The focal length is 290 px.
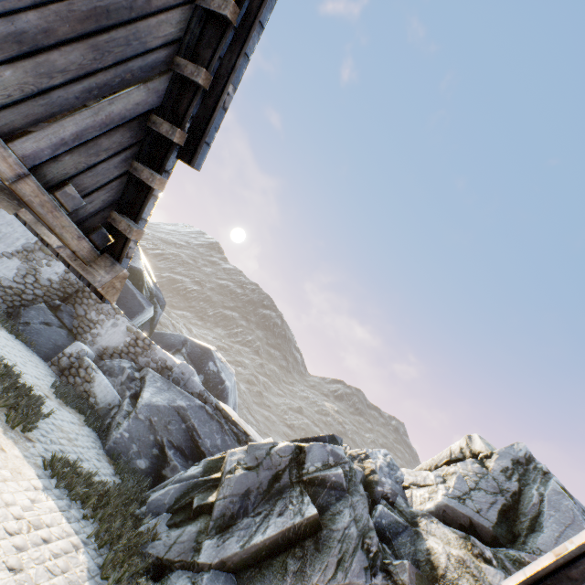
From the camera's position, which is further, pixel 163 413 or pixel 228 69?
pixel 163 413

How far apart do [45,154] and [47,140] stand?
0.09 meters

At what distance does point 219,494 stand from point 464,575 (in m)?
4.80

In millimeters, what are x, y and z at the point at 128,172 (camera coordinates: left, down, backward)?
(1228, -900, -2189)

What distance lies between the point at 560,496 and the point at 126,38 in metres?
9.85

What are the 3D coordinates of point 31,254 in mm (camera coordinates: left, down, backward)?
(9452, -1374, -10594)

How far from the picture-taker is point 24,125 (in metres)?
1.59

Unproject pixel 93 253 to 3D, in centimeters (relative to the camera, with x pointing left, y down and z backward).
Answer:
(155, -30, -228)

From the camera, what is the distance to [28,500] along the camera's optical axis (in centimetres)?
471

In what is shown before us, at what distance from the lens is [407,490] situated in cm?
720

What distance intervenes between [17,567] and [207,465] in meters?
4.65

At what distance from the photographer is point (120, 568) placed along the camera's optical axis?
4734mm

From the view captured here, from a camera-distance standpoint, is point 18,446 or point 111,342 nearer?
point 18,446

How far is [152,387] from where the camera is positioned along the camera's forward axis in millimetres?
10219

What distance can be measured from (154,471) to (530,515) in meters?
9.44

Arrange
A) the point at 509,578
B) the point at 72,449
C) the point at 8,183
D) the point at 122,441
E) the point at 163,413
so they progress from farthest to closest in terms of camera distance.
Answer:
1. the point at 163,413
2. the point at 122,441
3. the point at 72,449
4. the point at 509,578
5. the point at 8,183

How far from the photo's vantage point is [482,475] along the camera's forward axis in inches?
267

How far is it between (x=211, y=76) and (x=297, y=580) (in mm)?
7281

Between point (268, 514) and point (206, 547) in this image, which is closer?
point (206, 547)

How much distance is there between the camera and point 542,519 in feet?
19.1

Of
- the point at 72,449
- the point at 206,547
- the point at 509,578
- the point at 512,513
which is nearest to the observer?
the point at 509,578

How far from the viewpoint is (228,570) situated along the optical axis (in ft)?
17.6

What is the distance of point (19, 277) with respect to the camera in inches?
421
